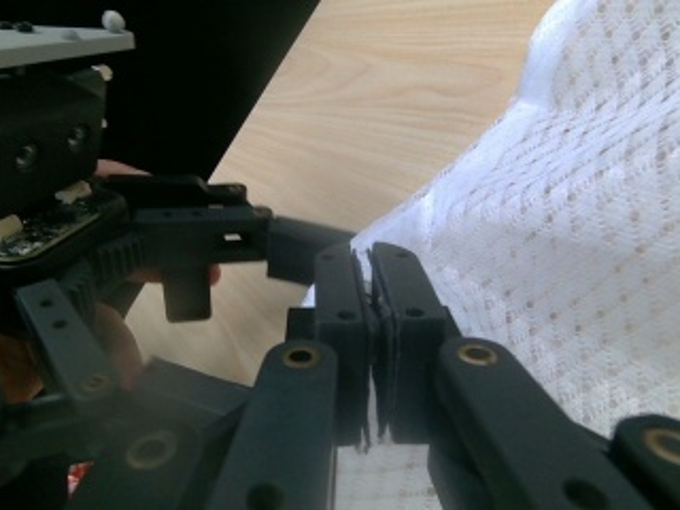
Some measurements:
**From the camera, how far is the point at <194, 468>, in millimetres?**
Roughly 52mm.

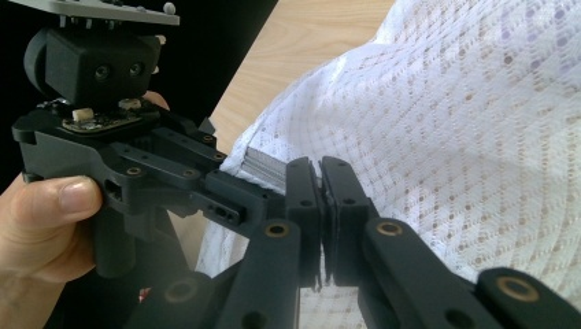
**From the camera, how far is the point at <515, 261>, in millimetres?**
Roughly 106mm.

